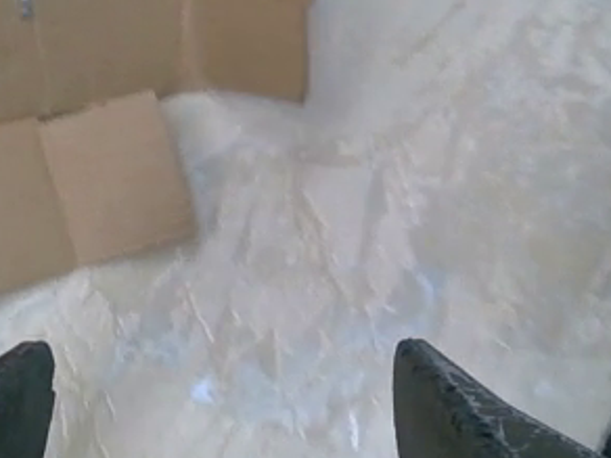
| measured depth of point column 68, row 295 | 0.246 meters |
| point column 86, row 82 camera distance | 0.251 meters |
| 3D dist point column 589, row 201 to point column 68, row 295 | 0.187 meters |
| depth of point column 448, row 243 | 0.283 meters |
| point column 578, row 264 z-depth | 0.294 meters |
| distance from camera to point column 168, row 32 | 0.260 meters |
